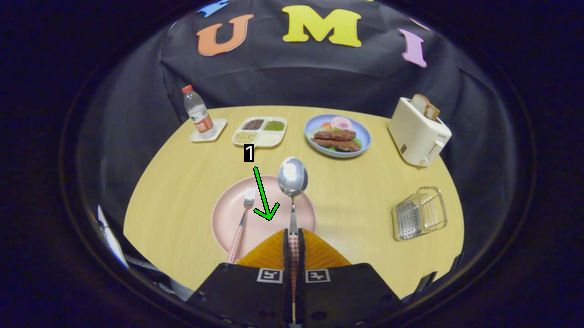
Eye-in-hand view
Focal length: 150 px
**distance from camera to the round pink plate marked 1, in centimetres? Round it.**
Approx. 27 centimetres

